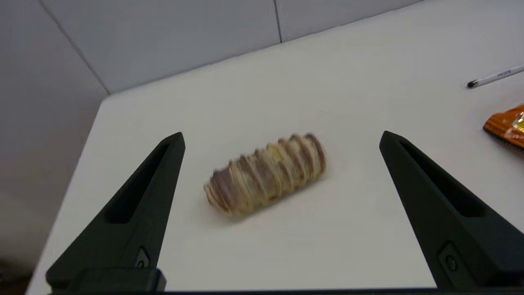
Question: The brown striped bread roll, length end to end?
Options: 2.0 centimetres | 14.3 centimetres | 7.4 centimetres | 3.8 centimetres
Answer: 14.3 centimetres

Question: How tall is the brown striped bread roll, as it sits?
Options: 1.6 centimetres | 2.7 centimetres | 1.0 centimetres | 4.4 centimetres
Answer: 4.4 centimetres

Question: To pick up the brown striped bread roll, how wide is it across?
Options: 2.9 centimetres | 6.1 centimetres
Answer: 6.1 centimetres

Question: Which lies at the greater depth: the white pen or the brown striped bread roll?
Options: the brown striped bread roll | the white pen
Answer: the white pen

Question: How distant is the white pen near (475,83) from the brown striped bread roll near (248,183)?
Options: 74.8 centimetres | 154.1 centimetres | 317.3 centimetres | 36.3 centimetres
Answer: 36.3 centimetres

